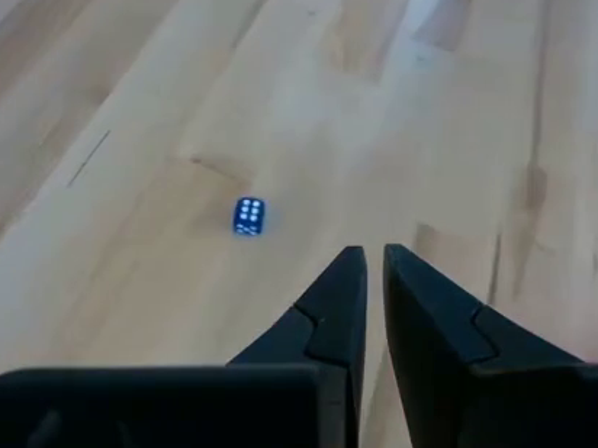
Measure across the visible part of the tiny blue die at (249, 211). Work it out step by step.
Physical span ≈ 1.8 cm
Edges: (249, 197), (249, 235)
Span in pixels = 235 - 197 = 38 px
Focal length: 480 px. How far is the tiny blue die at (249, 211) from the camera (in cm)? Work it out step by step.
Distance from the camera = focal length * physical span / span in pixels = 480 * 1.8 / 38 = 22.7 cm
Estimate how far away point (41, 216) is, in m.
0.21
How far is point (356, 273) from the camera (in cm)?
8.9
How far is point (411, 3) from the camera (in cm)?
32.7
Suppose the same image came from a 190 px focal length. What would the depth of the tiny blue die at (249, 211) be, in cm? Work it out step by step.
Distance from the camera = focal length * physical span / span in pixels = 190 * 1.8 / 38 = 9.0 cm
